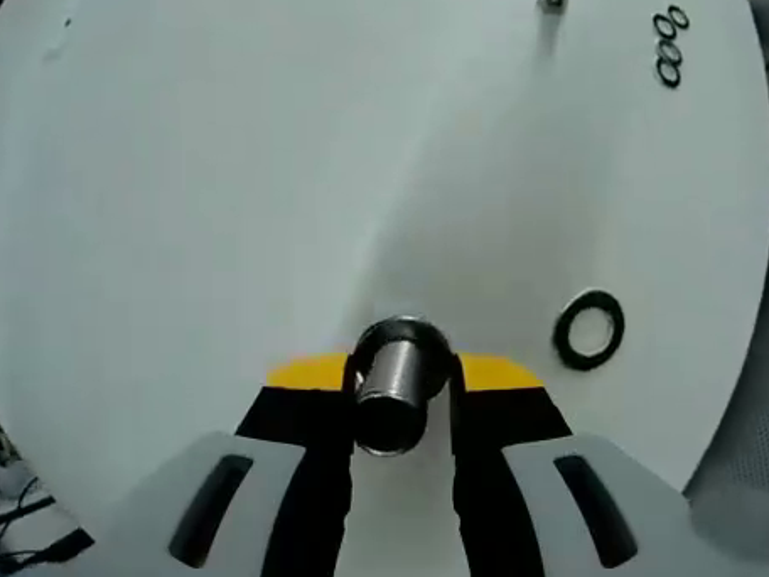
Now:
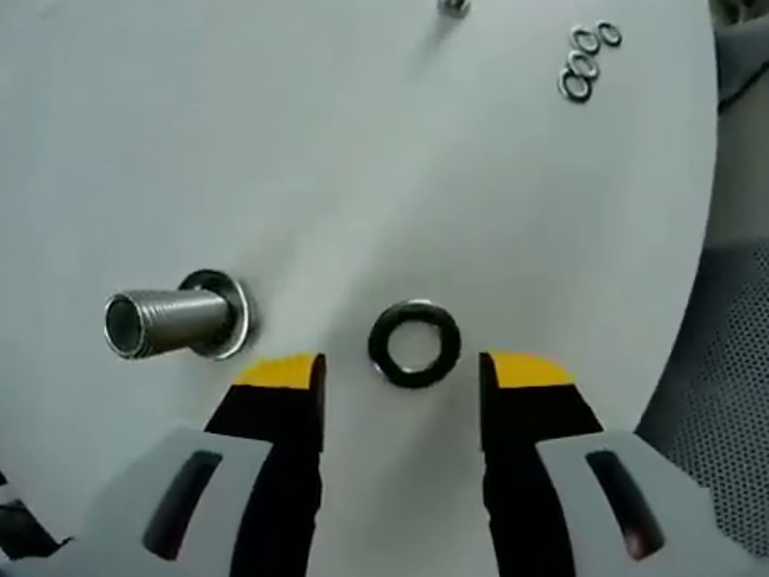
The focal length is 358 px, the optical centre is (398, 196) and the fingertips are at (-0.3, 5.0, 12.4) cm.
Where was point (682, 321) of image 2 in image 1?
[764, 279]
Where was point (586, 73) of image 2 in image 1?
[672, 58]
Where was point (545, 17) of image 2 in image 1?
[624, 2]
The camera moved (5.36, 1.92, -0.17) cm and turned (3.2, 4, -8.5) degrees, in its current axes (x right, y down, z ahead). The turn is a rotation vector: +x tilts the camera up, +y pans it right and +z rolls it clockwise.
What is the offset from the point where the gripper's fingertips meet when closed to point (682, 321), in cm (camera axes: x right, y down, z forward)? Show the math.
Match in image 1: (764, 279)
Lens distortion: too large to triangulate
Estimated depth ≈ 13.5 cm
Right of the camera ≈ 14.9 cm
Down from the camera ≈ 6.6 cm
Offset = (right, down, depth) - fingertips = (14.9, 6.6, 13.5) - (-0.3, 5.0, 12.4) = (15.2, 1.6, 1.1) cm
Between the fingers? no
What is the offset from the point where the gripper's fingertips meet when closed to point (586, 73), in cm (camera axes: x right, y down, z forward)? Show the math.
Match in image 1: (672, 58)
Lens distortion: too large to triangulate
Estimated depth ≈ 16.3 cm
Right of the camera ≈ 10.0 cm
Down from the camera ≈ -6.5 cm
Offset = (right, down, depth) - fingertips = (10.0, -6.5, 16.3) - (-0.3, 5.0, 12.4) = (10.3, -11.5, 3.9) cm
Between the fingers? no
